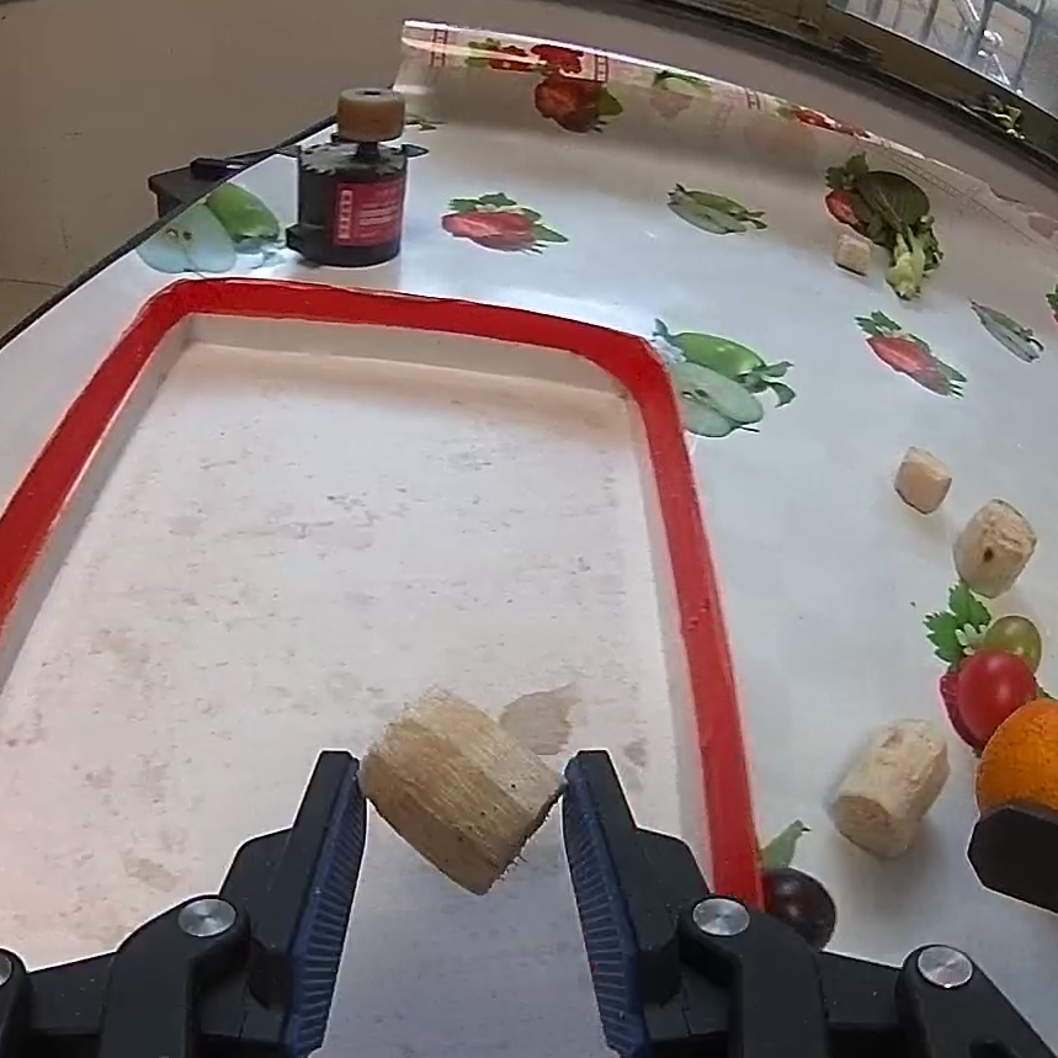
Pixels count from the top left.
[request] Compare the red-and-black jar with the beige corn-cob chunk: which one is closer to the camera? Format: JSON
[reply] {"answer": "beige corn-cob chunk"}
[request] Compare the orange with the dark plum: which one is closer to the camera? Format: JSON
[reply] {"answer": "orange"}
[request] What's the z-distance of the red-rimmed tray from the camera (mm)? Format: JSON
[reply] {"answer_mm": 222}
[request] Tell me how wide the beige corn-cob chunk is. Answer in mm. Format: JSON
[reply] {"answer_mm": 28}
